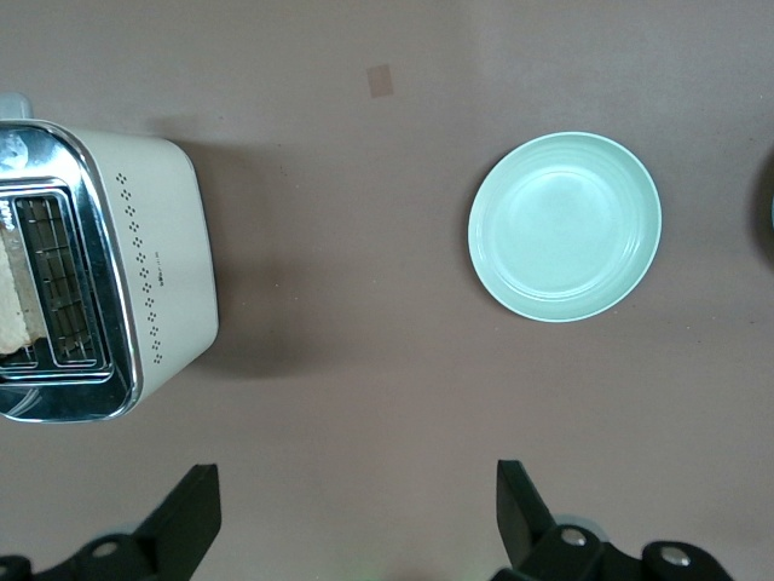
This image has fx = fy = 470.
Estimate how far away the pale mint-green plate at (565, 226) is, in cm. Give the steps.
Real size ~ 19.9 cm
Edges: (495, 297), (634, 157)
Size in pixels = sqrt((634 - 495)**2 + (297 - 157)**2) = 197 px
Distance from the camera = focal length * real size / size in pixels = 470 * 19.9 / 197 = 47.5 cm
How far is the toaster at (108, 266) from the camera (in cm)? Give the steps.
Real size ~ 24.5 cm
Edges: (108, 132), (108, 418)
Size in pixels = 418 - 132 = 286 px
Distance from the camera = focal length * real size / size in pixels = 470 * 24.5 / 286 = 40.3 cm
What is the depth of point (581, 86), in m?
0.476
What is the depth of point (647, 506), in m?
0.590
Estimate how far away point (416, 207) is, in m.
0.516
